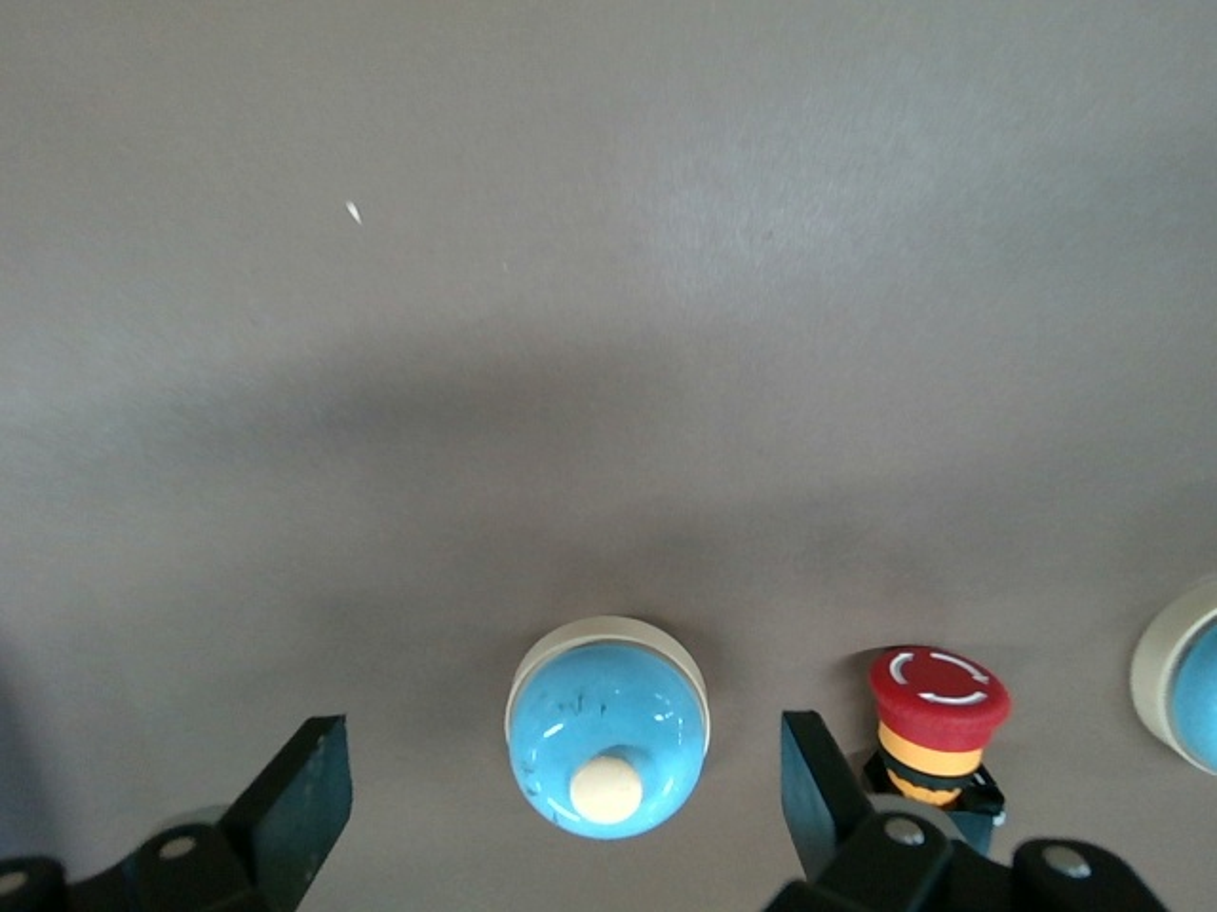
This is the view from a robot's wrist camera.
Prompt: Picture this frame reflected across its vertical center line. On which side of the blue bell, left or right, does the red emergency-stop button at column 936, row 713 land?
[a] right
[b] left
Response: b

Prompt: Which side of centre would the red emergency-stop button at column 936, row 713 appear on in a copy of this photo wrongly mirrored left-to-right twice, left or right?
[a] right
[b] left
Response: a

